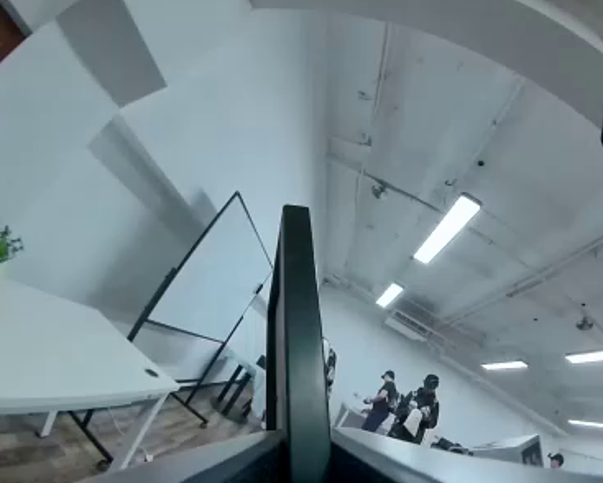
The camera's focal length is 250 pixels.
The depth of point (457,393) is 402 centimetres.
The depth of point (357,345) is 476 centimetres.
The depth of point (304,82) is 180 centimetres.
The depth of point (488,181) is 215 centimetres.
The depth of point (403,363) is 449 centimetres.
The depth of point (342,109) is 222 centimetres.
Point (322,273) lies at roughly 529 centimetres from the camera.
